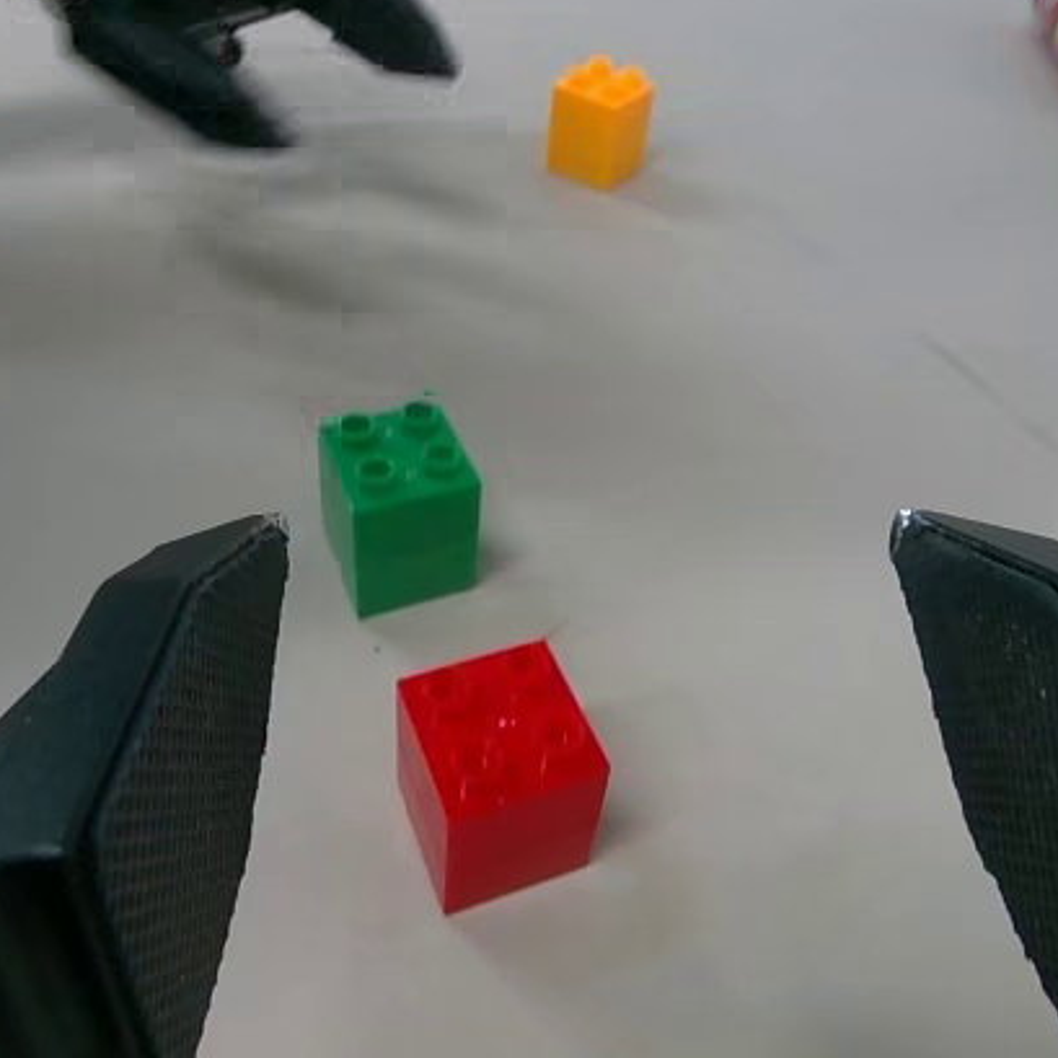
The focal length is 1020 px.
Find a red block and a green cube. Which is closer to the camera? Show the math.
Red block: at (503, 772), depth ≈ 18.6 cm
Green cube: at (399, 477), depth ≈ 24.1 cm
Depths: 18.6 < 24.1
Closer to the camera: red block
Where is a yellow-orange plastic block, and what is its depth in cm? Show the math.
Position in the image: (601, 102)
Edge pixels: (589, 186), (609, 60)
Size in the image = √((609 - 589)² + (186 - 60)²) = 128 px
Actual size ≈ 5.3 cm
Distance from the camera = focal length · actual size / size in the image = 1020 · 5.3 / 128 = 42.2 cm
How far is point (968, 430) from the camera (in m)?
0.33
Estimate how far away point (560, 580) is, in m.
0.27
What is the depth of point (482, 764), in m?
0.19
